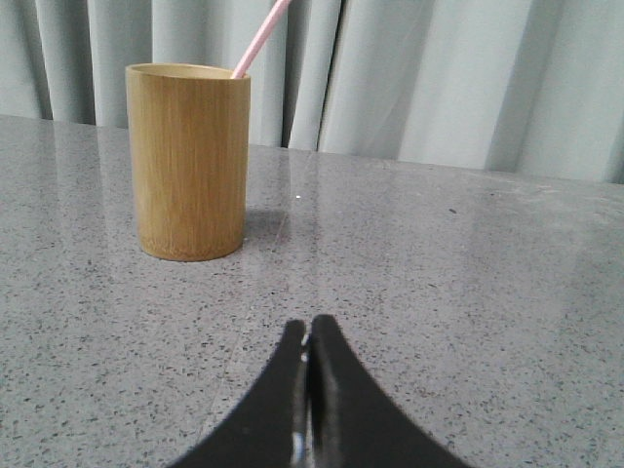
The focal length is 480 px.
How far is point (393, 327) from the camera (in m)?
0.292
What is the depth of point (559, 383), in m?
0.256
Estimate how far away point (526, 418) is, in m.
0.230
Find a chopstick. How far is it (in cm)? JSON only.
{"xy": [260, 37], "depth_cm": 34.3}
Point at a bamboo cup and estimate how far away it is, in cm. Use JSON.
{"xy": [190, 161], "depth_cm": 31.3}
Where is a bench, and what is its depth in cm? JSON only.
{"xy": [468, 293], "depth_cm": 33.8}
